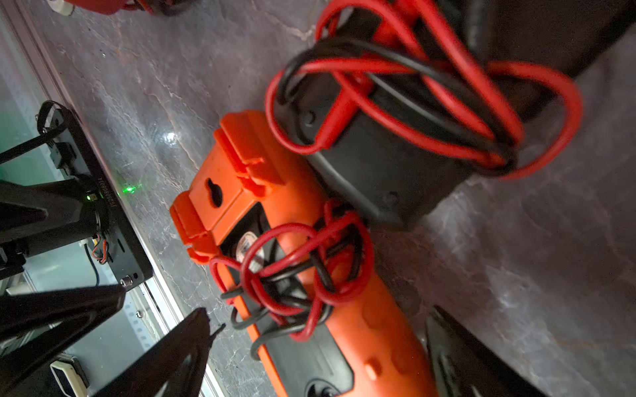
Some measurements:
right shift needed to reach the orange multimeter at <279, 242>? -> No
Camera frame question: should the TCP go up or down to point at the orange multimeter at <279, 242>? -> Up
Determine the axial distance between the fingertips and the orange multimeter at <279, 242>. I need it in meters. -> 0.019 m
